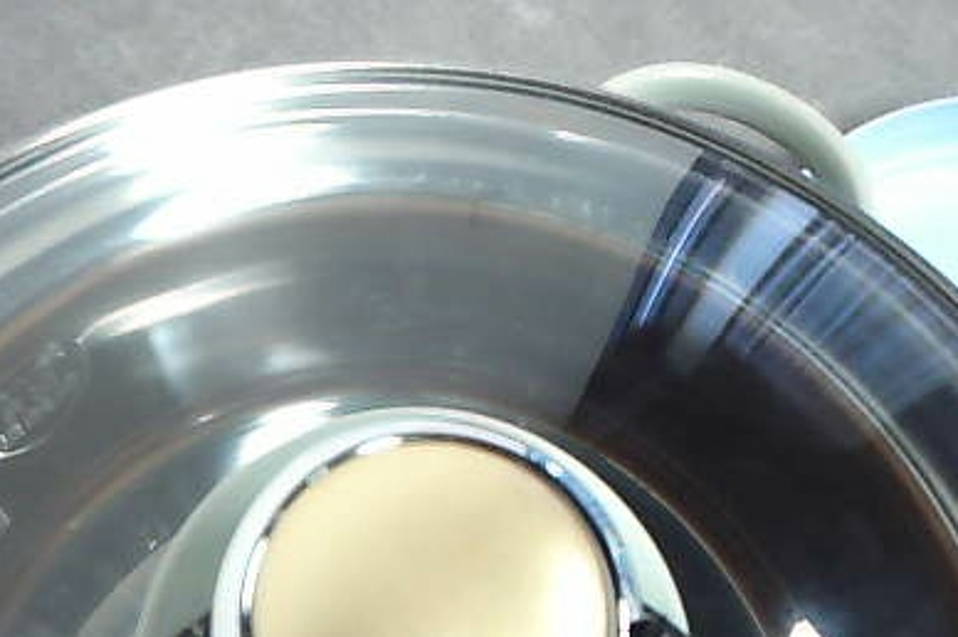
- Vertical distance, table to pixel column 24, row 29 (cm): 0.0
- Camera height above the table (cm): 31.2
